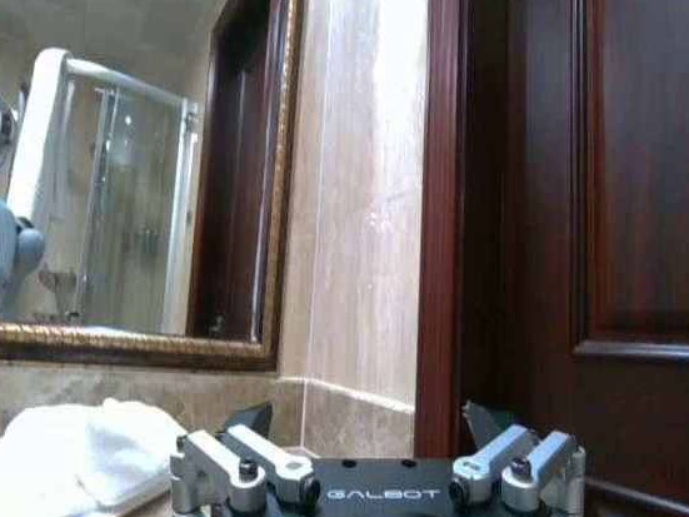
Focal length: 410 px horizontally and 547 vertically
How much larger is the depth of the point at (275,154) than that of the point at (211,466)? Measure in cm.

81.0 cm

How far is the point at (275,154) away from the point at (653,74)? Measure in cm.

69.5 cm

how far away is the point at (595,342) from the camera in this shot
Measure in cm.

53.2 cm

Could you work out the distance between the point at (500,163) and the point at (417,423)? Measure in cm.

35.3 cm

